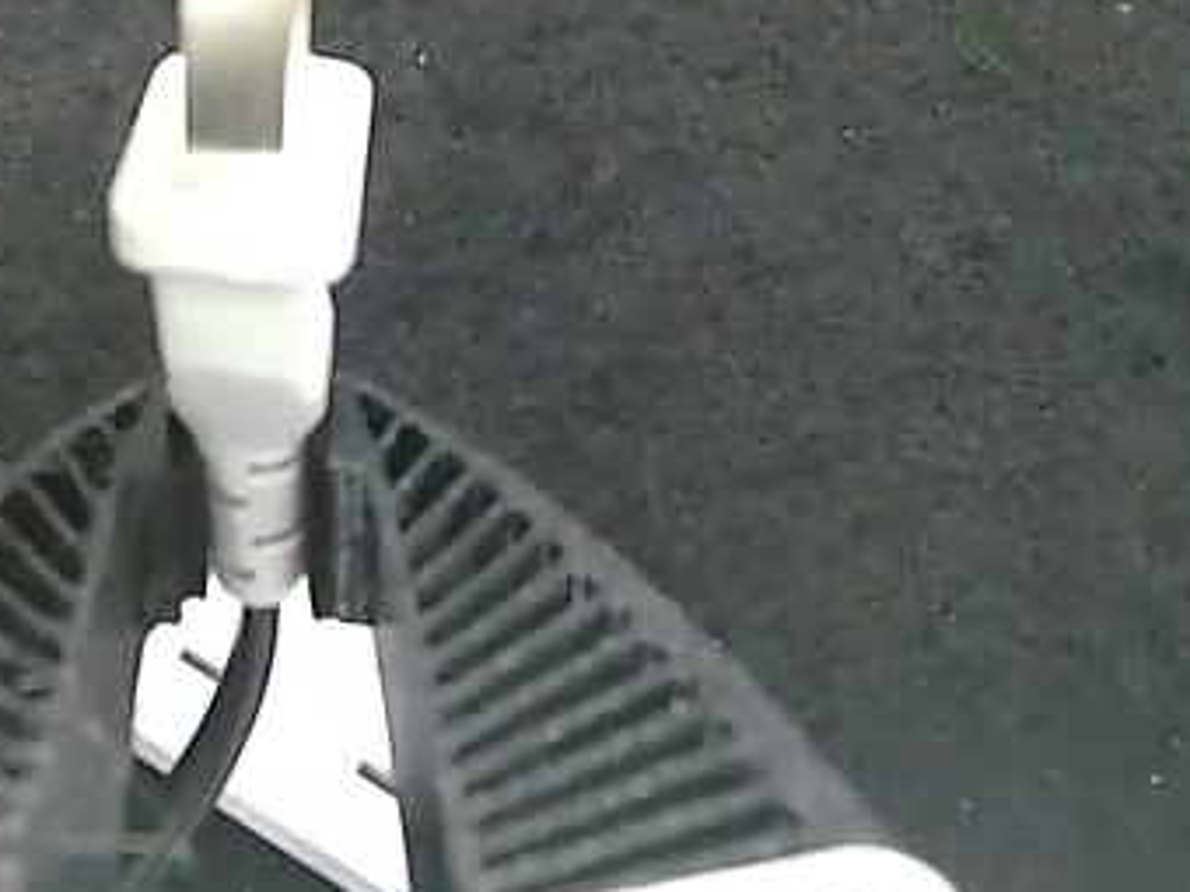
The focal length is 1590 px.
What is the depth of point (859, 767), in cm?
19.2
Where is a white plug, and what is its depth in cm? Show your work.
Pixel: (236, 201)
Edge pixels: (110, 209), (356, 249)
Size in the image = √((356 − 110)² + (249 − 209)²) = 249 px
Actual size ≈ 1.6 cm
Distance = focal length × actual size ÷ size in the image = 1590 × 1.6 ÷ 249 = 10.2 cm
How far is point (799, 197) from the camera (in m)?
0.222
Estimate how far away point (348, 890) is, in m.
0.175
